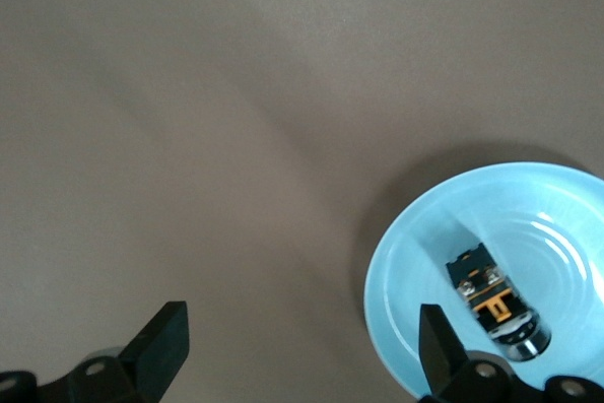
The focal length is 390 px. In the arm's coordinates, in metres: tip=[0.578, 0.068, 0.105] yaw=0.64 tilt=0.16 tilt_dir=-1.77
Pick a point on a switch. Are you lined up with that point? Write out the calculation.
Switch: at (498, 301)
Spot straight below the gripper: (332, 234)
Error right in the picture ≈ 0.102 m
Error up in the picture ≈ -0.026 m
Picture right, in the arm's axes = (cos(yaw), sin(yaw)) = (cos(0.64), sin(0.64)) = (0.802, 0.597)
Picture up, in the arm's axes = (-sin(yaw), cos(yaw)) = (-0.597, 0.802)
Move = error right × picture right + error up × picture up = 0.102 × (0.802, 0.597) + (-0.026) × (-0.597, 0.802) = (0.097, 0.040) m
Goal = tip + move = (0.578, 0.068) + (0.097, 0.040) = (0.675, 0.108) m
Distance to move = √(0.097² + 0.040²) = 0.105 m
Lined up (within 0.02 m)? 0.105 ≥ 0.02, so no
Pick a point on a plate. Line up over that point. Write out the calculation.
Plate: at (407, 254)
Spot straight below the gripper: (332, 234)
Error right in the picture ≈ 0.052 m
Error up in the picture ≈ -0.011 m
Picture right, in the arm's axes = (cos(yaw), sin(yaw)) = (cos(0.64), sin(0.64)) = (0.802, 0.597)
Picture up, in the arm's axes = (-sin(yaw), cos(yaw)) = (-0.597, 0.802)
Move = error right × picture right + error up × picture up = 0.052 × (0.802, 0.597) + (-0.011) × (-0.597, 0.802) = (0.048, 0.022) m
Goal = tip + move = (0.578, 0.068) + (0.048, 0.022) = (0.626, 0.090) m
Distance to move = √(0.048² + 0.022²) = 0.053 m
Lined up already (within 0.02 m)? 0.053 ≥ 0.02, so no
